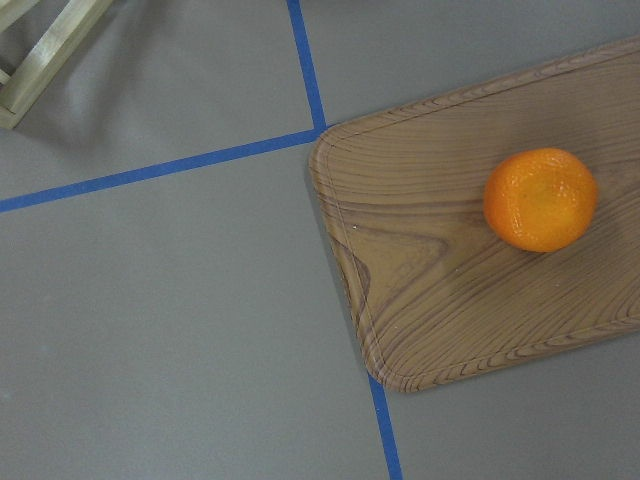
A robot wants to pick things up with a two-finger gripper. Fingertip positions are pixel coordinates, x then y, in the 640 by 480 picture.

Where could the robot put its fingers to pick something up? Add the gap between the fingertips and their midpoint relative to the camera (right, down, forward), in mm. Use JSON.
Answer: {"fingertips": [[516, 141], [549, 261]], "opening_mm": 90, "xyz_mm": [153, -30, 335]}

